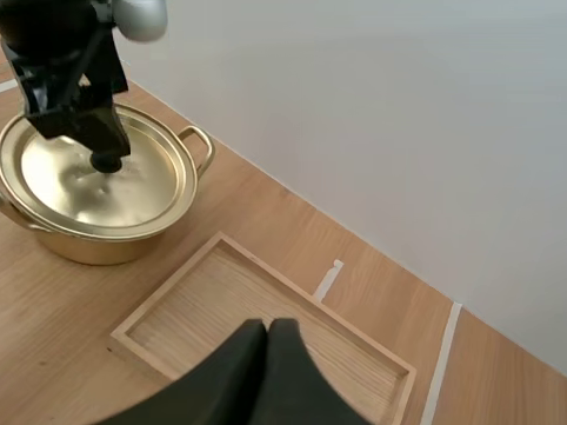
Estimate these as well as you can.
**Question:** Distance of the surface at (x=349, y=286) from the lens, in millimetres? Leave out the unit.
**Answer:** 545

**Question:** need distance the surface at (x=541, y=407) to the surface at (x=249, y=98)
In millimetres, please. Leave out the unit.
**Answer:** 519

**Question:** Need depth of the surface at (x=249, y=98) from the camera. In millimetres, please. Leave out the unit.
**Answer:** 572

**Question:** how far away is the surface at (x=218, y=100) from the camera in this shot
In millimetres, please. Leave out the unit.
**Answer:** 598

**Question:** How far does the camera sit from the surface at (x=334, y=403), in millimetres? Leave out the unit.
**Answer:** 73

